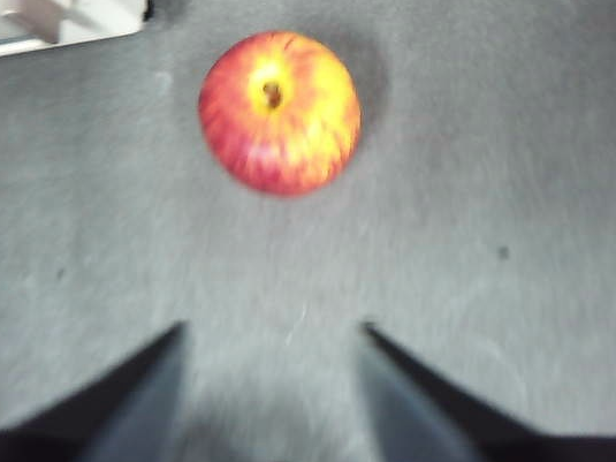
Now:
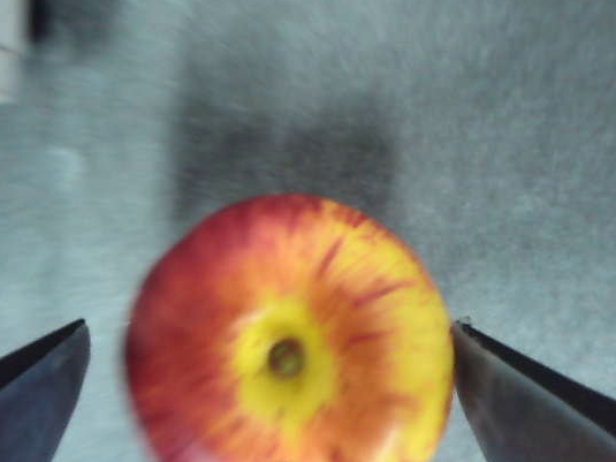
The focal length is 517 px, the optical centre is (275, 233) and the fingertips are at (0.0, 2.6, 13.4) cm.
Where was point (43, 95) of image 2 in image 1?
[151, 47]
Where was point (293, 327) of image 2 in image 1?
[274, 75]
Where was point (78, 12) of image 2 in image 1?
[169, 2]
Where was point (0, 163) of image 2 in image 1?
[129, 85]
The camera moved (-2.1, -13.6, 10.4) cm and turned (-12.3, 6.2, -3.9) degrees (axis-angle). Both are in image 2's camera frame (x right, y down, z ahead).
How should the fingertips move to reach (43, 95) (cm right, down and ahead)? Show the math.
Same point in image 1: (151, 47)
Lens distortion: small
Without the rotation = (151, 47) rotated by (12.3, -6.2, 3.9) degrees = (91, -112)
Shift in y = -112 − 95 = -207 px
Pixels from centre = -112 − 233 = -345 px
Depth = (focal length × move down − pixels from centre × move ahead) / shift = (517 × (-13.6) − (-345) × 10.4) / (-207) = (-7031.2 − (-3588)) / (-207) = -3443.2 / (-207) = 16.6 cm
Right of the camera = (x − centre x) × depth / focal length = (43 − 275) × 16.6 / 517 = -7.4 cm
Down from the camera = (y − centre y) × depth / focal length = (95 − 233) × 16.6 / 517 = -4.4 cm
Offset = (right, down, depth) − fingertips = (-7.4, -4.4, 16.6) − (0.0, 2.6, 13.4) = (-7.4, -7.0, 3.2) cm
Between the fingers? no
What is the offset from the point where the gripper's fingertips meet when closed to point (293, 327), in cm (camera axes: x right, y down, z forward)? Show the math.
Same point in image 1: (274, 75)
Lens distortion: small
Without the rotation = (274, 75) rotated by (12.3, -6.2, 3.9) degrees = (231, -60)
Shift in y = -60 − 327 = -387 px
Pixels from centre = -60 − 233 = -293 px
Depth = (focal length × move down − pixels from centre × move ahead) / shift = (517 × (-13.6) − (-293) × 10.4) / (-387) = (-7031.2 − (-3047.2)) / (-387) = -3984 / (-387) = 10.3 cm
Right of the camera = (x − centre x) × depth / focal length = (293 − 275) × 10.3 / 517 = 0.4 cm
Down from the camera = (y − centre y) × depth / focal length = (327 − 233) × 10.3 / 517 = 1.9 cm
Offset = (right, down, depth) − fingertips = (0.4, 1.9, 10.3) − (0.0, 2.6, 13.4) = (0.4, -0.7, -3.1) cm
Between the fingers? maybe
